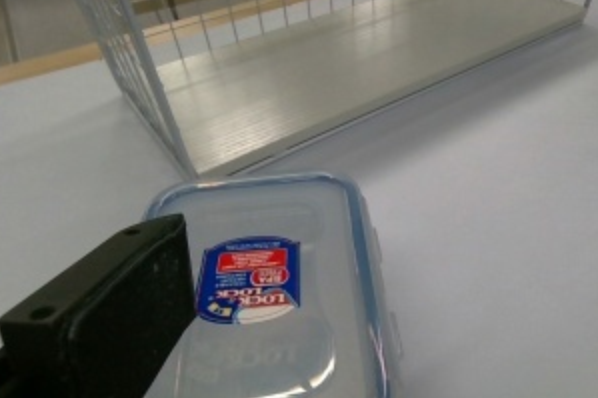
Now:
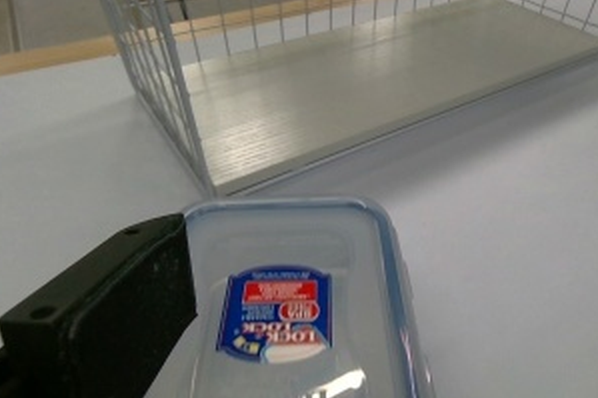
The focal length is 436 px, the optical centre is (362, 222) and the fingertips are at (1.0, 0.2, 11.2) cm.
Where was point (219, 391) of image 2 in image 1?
[194, 351]
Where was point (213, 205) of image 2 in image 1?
[190, 187]
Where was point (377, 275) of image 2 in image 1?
[345, 241]
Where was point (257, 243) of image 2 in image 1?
[231, 218]
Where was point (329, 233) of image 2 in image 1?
[300, 204]
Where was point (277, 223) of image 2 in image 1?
[250, 199]
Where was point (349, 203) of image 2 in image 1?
[318, 176]
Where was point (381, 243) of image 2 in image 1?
[349, 211]
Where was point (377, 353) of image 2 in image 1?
[343, 310]
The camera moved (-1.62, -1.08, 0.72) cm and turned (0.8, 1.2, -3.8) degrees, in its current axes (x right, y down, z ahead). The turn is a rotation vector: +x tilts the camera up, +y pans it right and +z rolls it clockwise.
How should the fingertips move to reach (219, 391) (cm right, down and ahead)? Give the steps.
In image 1: (194, 351)
Lens distortion: small
Without the rotation = (194, 351) rotated by (-0.8, -1.2, 3.8) degrees = (174, 347)
Disparity in x = 174 - 219 = -45 px
Pixels from centre = 174 - 362 = -188 px
Depth = (focal length * move right - pixels from centre * move ahead) / disparity = (436 * (-1.62) - (-188) * 0.72) / (-45) = (-706.32 - (-135.36)) / (-45) = -570.96 / (-45) = 12.7 cm
Right of the camera = (x - centre x) * depth / focal length = (219 - 362) * 12.7 / 436 = -4.2 cm
Down from the camera = (y - centre y) * depth / focal length = (391 - 222) * 12.7 / 436 = 4.9 cm
Offset = (right, down, depth) - fingertips = (-4.2, 4.9, 12.7) - (1.0, 0.2, 11.2) = (-5.2, 4.7, 1.5) cm
Is that point where the fingertips would close? no
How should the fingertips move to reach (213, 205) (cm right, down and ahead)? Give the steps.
In image 1: (190, 187)
Lens distortion: small
Without the rotation = (190, 187) rotated by (-0.8, -1.2, 3.8) degrees = (182, 181)
Disparity in x = 182 - 213 = -31 px
Pixels from centre = 182 - 362 = -180 px
Depth = (focal length * move right - pixels from centre * move ahead) / disparity = (436 * (-1.62) - (-180) * 0.72) / (-31) = (-706.32 - (-129.6)) / (-31) = -576.72 / (-31) = 18.6 cm
Right of the camera = (x - centre x) * depth / focal length = (213 - 362) * 18.6 / 436 = -6.4 cm
Down from the camera = (y - centre y) * depth / focal length = (205 - 222) * 18.6 / 436 = -0.7 cm
Offset = (right, down, depth) - fingertips = (-6.4, -0.7, 18.6) - (1.0, 0.2, 11.2) = (-7.4, -0.9, 7.4) cm
Is that point where the fingertips would close? no
